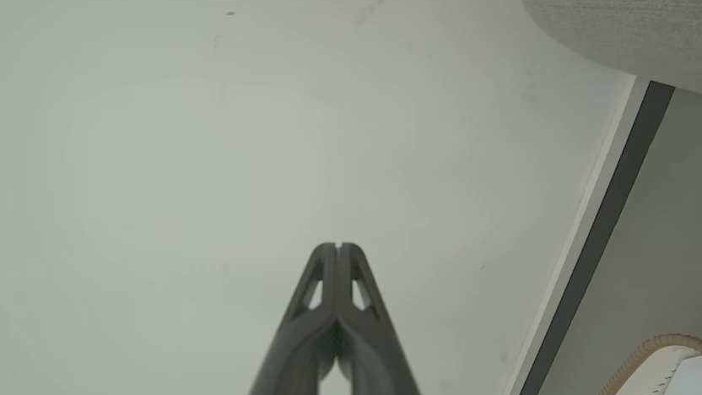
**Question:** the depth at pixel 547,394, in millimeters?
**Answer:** 780 mm

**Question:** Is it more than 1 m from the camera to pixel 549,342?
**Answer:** no

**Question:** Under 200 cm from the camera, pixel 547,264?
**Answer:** yes

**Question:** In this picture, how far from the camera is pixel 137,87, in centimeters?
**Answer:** 51.3 cm

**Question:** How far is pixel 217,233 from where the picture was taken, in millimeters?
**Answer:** 604 mm

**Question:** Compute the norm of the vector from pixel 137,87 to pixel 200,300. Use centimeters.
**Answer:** 33.3 cm

